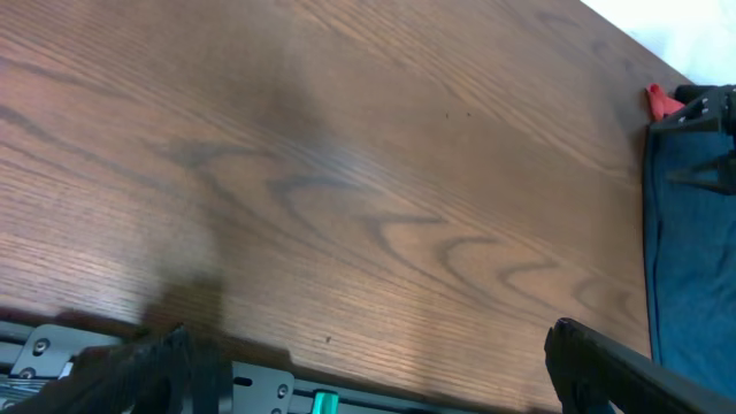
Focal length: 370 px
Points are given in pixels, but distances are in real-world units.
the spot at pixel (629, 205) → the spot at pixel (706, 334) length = 244 millimetres
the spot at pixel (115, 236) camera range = 323 millimetres
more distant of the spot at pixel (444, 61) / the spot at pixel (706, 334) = the spot at pixel (706, 334)
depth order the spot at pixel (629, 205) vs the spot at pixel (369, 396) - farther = the spot at pixel (629, 205)
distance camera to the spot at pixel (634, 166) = 657 millimetres
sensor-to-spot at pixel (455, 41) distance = 545 millimetres
